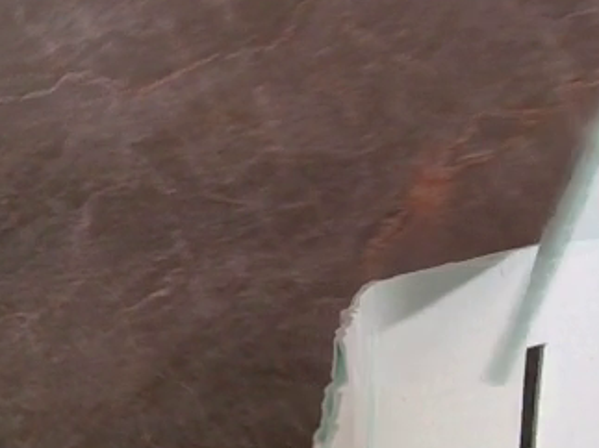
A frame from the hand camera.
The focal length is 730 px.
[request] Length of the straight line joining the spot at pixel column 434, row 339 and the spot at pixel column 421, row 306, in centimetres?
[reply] 0.7
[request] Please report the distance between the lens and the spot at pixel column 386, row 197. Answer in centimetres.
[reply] 17.3
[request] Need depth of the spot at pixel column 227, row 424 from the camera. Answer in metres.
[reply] 0.140
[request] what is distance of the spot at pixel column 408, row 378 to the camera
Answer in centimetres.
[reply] 11.6
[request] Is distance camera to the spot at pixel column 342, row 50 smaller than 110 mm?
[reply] No.
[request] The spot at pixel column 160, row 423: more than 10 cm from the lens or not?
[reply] Yes.
